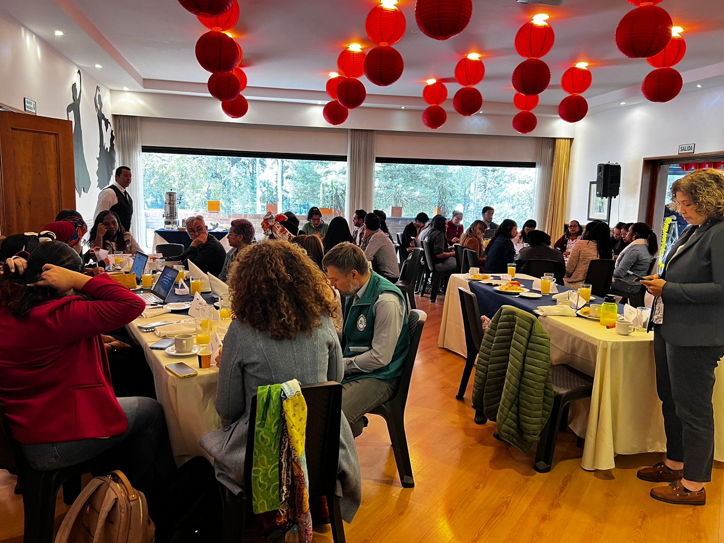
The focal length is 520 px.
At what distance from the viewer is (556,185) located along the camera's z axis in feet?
35.9

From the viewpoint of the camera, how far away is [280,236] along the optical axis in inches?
183

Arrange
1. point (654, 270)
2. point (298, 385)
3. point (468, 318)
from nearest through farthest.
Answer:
point (298, 385) < point (468, 318) < point (654, 270)

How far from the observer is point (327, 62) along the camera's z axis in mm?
7164

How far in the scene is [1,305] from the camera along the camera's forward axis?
1740 millimetres

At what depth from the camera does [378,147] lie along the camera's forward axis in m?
10.5

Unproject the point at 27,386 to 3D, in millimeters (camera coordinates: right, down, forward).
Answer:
(-1149, 394, 1791)

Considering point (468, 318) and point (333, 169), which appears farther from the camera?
point (333, 169)

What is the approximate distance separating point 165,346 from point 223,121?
807cm

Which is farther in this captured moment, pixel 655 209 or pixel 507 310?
pixel 655 209

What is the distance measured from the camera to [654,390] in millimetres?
2883

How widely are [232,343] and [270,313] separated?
0.58 feet

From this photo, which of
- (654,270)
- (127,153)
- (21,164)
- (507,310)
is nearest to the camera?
(507,310)

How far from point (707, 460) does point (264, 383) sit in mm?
2185

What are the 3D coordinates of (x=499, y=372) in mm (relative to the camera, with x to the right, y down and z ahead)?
(784, 573, 2965)

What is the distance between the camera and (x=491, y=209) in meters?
9.31

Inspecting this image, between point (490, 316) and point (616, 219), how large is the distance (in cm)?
648

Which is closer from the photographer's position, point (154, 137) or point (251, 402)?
point (251, 402)

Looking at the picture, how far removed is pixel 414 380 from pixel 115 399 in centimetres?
266

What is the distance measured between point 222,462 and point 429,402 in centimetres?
219

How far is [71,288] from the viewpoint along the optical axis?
74.4 inches

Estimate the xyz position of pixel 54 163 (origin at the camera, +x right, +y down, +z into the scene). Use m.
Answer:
(-3.29, -1.16, 5.57)

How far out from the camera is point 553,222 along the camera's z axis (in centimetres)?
1104
